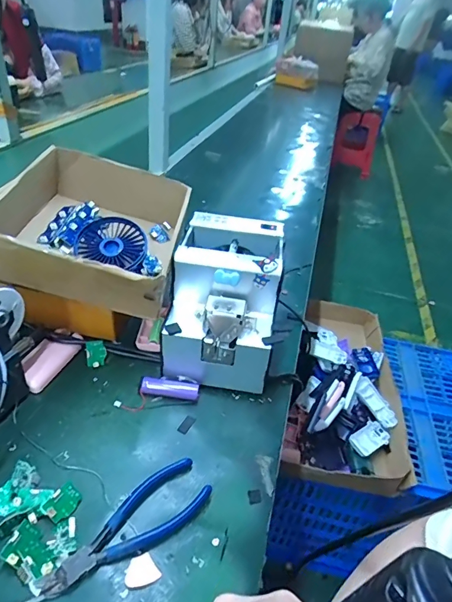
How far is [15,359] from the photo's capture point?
1.379ft

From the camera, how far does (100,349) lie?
1.654 ft

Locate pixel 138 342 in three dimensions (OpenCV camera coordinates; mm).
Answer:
(-116, 54, 537)

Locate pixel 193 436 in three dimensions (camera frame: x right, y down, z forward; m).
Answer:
(-0.035, 0.148, 0.443)

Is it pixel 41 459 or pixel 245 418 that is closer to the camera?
pixel 41 459

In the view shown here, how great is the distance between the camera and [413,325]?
194.9 centimetres

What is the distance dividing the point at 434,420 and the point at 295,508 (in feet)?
1.21

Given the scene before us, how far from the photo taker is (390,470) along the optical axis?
781 mm

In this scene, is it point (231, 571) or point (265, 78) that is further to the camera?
point (265, 78)

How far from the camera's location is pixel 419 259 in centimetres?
223.9

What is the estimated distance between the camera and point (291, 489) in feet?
2.92

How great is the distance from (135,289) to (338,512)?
2.417 ft

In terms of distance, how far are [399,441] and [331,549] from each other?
1.145 feet

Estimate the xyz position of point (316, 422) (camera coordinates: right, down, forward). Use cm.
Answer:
(18.4, 24.8, 83.0)

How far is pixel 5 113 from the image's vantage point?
3.365ft

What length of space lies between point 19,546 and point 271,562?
34.15 inches

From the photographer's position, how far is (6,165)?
0.99m

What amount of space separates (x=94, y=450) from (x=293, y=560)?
2.669ft

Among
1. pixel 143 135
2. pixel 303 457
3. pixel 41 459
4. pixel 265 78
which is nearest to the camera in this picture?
pixel 41 459

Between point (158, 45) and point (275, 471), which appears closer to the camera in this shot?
point (275, 471)

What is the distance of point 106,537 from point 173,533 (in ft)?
0.19

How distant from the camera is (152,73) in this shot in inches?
34.97

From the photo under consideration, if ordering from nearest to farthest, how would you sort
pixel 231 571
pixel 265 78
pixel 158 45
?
1. pixel 231 571
2. pixel 158 45
3. pixel 265 78
